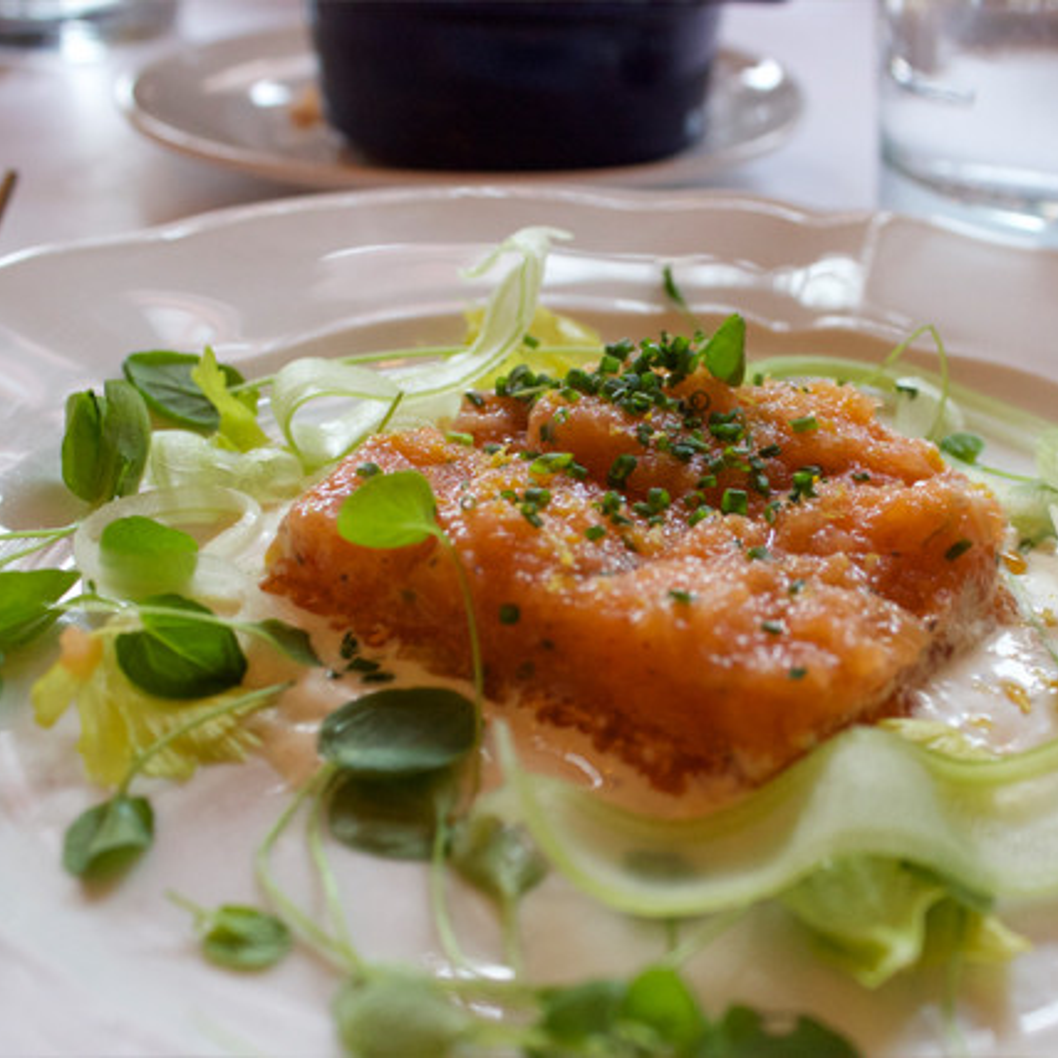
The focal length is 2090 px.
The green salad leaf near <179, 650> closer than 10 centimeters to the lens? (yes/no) No.
